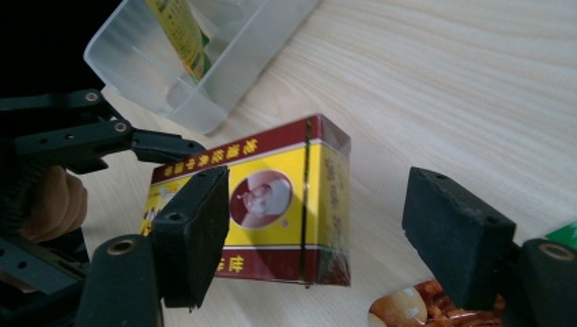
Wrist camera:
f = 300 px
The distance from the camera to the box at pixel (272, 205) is eleven centimetres.
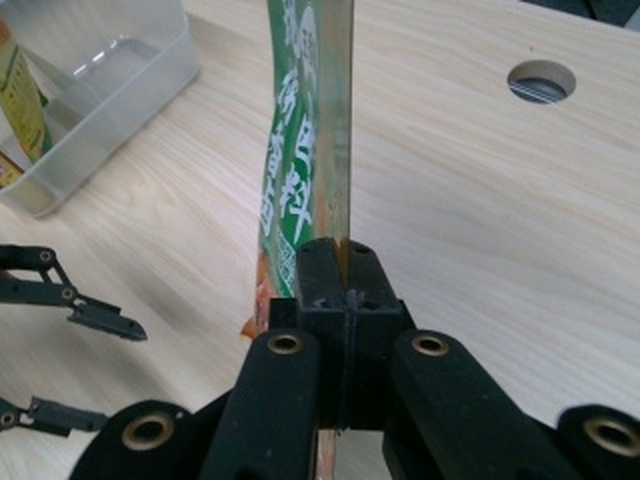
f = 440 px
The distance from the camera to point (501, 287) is twenty-eight centimetres.
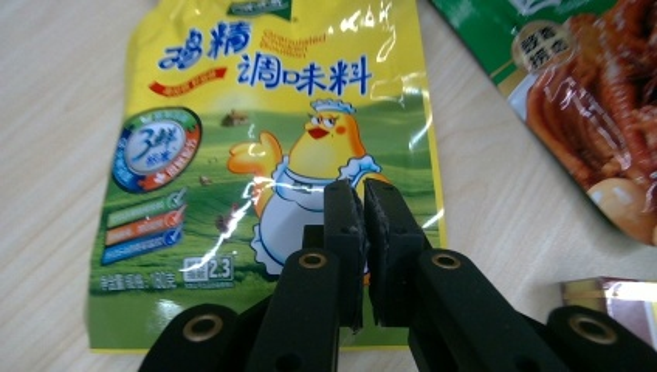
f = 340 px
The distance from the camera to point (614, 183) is thirteen centimetres.
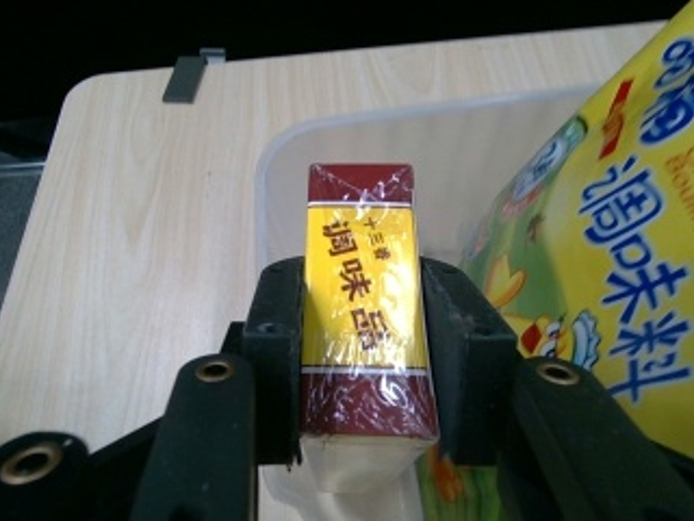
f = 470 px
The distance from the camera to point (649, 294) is eleven centimetres.
